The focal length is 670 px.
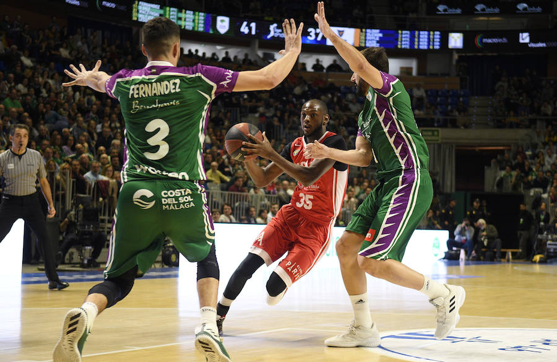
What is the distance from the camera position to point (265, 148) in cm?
457

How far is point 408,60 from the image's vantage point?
3381 centimetres

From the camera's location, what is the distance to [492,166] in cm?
2792

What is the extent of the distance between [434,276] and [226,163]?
7.77 metres

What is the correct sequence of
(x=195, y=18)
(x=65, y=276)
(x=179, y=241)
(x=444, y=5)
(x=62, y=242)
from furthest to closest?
(x=444, y=5)
(x=195, y=18)
(x=62, y=242)
(x=65, y=276)
(x=179, y=241)

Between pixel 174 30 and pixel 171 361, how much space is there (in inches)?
79.7

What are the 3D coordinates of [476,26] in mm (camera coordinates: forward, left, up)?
(32844, -9774, 7624)

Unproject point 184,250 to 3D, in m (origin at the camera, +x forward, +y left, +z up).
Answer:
(3.64, 0.52, -0.38)

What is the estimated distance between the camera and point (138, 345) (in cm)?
478

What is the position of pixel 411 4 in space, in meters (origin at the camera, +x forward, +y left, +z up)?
(33.22, -6.62, 8.82)

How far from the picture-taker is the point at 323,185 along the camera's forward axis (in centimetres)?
567

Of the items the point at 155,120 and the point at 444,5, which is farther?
the point at 444,5

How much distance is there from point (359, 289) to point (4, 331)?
284cm

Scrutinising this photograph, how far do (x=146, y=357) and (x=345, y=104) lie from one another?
25292 millimetres

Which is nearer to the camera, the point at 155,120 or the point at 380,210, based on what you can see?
the point at 155,120

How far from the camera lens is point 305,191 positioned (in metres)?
5.68

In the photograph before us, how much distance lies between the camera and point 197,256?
3.62 meters

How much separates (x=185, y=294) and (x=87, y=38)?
17.6 meters

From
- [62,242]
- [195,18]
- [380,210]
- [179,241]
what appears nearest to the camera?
[179,241]

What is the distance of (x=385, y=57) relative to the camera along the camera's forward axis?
200 inches

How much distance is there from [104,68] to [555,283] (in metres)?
15.1

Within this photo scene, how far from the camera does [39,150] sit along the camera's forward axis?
1373 cm

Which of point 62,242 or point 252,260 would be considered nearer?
point 252,260
